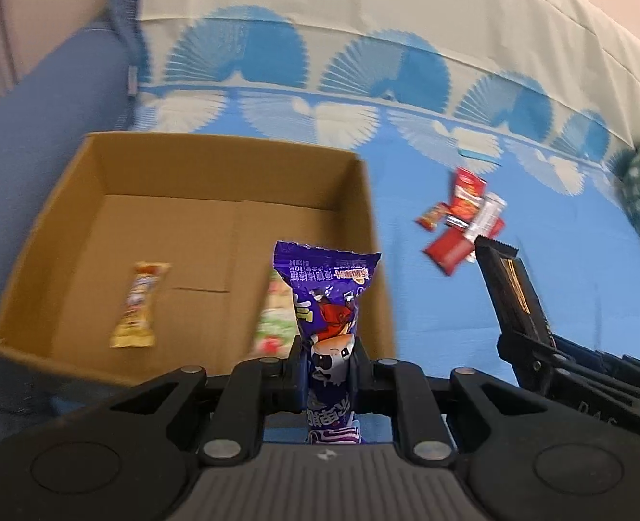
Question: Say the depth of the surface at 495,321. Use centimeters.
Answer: 47

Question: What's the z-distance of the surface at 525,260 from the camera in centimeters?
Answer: 55

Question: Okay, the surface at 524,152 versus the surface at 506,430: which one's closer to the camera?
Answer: surface at 506,430

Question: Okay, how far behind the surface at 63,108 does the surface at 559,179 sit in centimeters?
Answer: 36

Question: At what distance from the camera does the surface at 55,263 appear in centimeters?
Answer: 31

